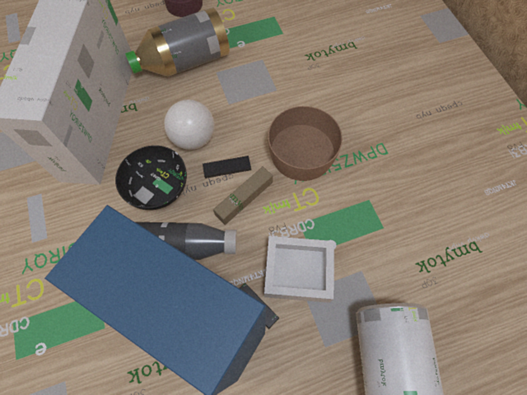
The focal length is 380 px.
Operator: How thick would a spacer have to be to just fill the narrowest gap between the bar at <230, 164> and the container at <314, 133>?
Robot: Roughly 30 millimetres
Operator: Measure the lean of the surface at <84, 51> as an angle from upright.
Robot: Roughly 0°
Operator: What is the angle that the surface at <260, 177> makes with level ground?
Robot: Roughly 0°
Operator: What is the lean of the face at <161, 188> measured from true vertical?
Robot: Roughly 90°
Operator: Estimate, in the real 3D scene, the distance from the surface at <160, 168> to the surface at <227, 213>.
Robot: Roughly 121 millimetres
